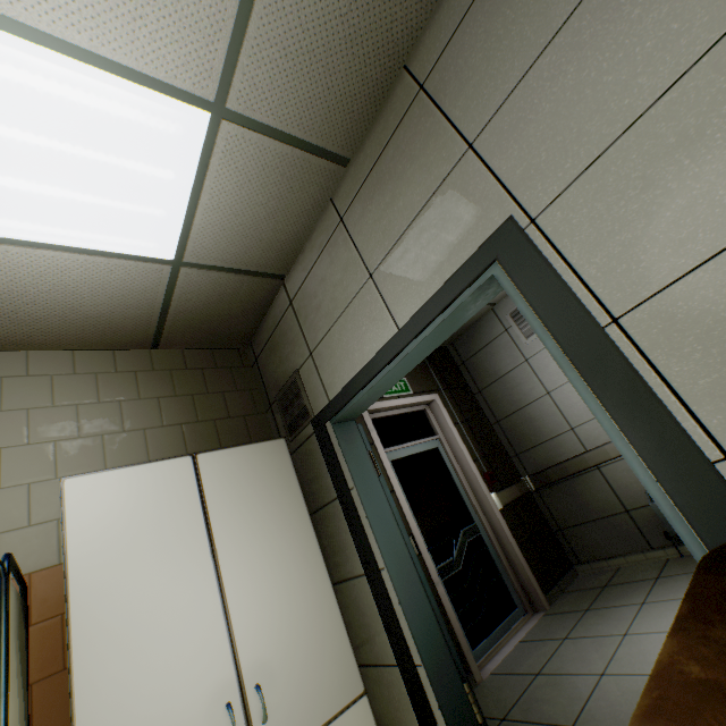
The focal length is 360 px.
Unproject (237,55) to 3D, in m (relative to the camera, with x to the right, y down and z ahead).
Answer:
(-0.55, -1.35, 1.59)

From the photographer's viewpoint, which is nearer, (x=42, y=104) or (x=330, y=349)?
(x=42, y=104)

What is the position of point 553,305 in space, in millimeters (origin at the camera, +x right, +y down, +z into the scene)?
(708, -214, 1354)

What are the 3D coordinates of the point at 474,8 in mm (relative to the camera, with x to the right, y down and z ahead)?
(482, -1531, 1567)

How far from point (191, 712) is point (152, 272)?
2.33 m

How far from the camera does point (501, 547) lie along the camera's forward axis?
403cm

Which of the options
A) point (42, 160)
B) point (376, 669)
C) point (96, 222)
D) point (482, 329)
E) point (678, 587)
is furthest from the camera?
point (482, 329)

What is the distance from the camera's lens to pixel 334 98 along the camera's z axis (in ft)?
6.18

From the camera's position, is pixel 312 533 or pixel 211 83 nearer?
pixel 211 83

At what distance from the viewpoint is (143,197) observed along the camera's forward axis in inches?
76.5

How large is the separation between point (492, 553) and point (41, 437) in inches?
164

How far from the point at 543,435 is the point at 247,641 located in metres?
3.98

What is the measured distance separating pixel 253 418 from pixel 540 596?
11.3 ft

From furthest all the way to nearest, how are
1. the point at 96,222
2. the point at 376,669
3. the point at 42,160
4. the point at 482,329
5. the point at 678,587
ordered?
the point at 482,329, the point at 678,587, the point at 376,669, the point at 96,222, the point at 42,160

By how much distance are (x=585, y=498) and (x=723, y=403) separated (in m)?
3.84

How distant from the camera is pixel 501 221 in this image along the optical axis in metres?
1.51

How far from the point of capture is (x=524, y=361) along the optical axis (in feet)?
15.4

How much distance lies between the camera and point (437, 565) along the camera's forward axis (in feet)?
11.6

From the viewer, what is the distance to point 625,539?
3.93 meters

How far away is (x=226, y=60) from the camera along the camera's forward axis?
5.23 feet

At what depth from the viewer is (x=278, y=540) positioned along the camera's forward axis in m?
2.12

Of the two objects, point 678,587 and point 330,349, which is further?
point 678,587

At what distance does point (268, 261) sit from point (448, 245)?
147 centimetres
